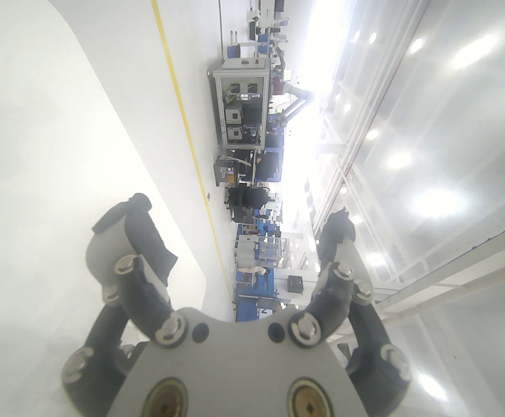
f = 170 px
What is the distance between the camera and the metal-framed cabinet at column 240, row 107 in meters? 2.812
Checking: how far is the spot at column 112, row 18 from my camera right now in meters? 1.004
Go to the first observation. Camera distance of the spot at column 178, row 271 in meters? 0.601
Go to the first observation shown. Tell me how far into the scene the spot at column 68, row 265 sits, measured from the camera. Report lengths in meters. 0.260
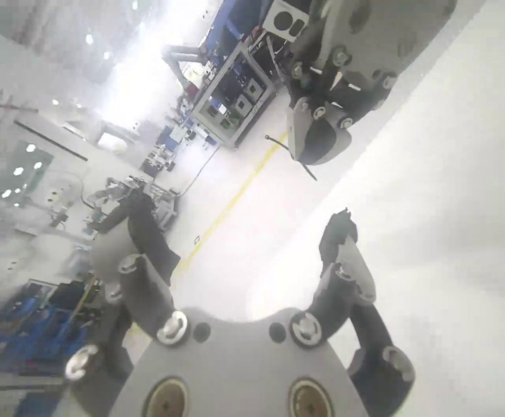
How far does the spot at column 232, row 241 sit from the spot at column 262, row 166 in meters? 0.987
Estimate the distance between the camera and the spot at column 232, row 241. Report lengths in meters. 1.853
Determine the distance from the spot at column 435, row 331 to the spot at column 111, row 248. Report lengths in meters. 0.334
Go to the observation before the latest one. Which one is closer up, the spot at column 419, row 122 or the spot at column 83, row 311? spot at column 83, row 311
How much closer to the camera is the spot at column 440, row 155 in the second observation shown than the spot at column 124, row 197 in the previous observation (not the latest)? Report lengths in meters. 0.085
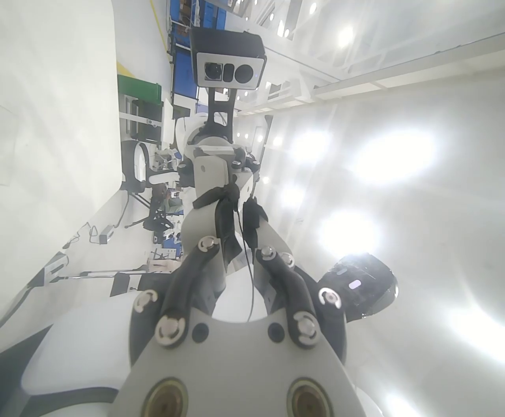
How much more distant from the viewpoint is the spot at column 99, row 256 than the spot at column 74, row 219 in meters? 1.663
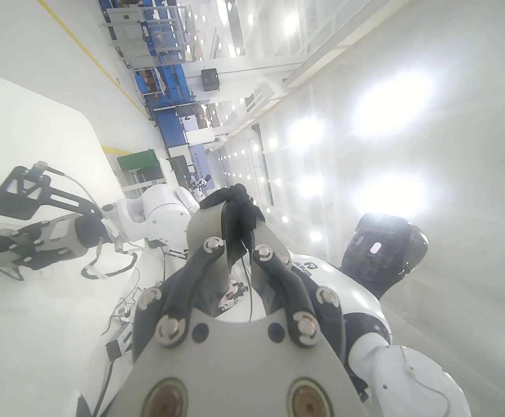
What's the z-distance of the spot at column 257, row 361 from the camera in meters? 0.055
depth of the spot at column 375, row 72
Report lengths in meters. 2.168
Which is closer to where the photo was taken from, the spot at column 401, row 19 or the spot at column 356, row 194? spot at column 401, row 19
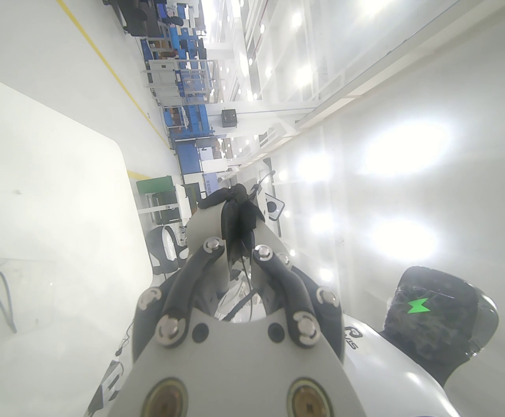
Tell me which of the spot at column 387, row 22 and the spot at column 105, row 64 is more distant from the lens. spot at column 387, row 22
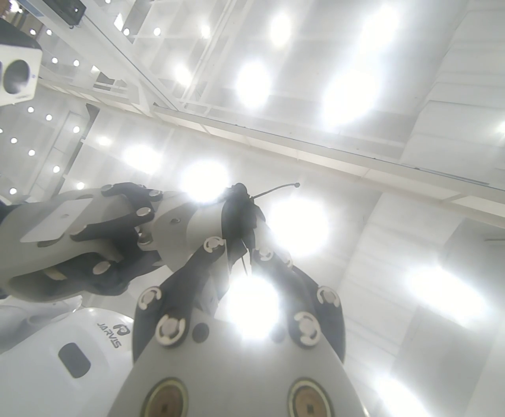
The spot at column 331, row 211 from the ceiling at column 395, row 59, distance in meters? 2.236
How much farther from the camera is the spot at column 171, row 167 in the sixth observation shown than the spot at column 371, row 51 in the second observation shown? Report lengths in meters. 3.295
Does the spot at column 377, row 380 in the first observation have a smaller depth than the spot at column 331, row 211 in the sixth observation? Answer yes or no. yes
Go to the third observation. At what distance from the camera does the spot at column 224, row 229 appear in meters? 0.113
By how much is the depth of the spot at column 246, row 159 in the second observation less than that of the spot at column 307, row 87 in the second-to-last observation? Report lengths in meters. 1.949
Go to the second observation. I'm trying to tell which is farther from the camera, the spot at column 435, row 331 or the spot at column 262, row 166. spot at column 262, row 166
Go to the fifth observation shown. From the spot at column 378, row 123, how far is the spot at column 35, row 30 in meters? 3.883
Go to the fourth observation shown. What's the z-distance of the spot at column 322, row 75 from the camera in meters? 2.960
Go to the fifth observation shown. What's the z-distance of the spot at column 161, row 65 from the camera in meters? 4.523
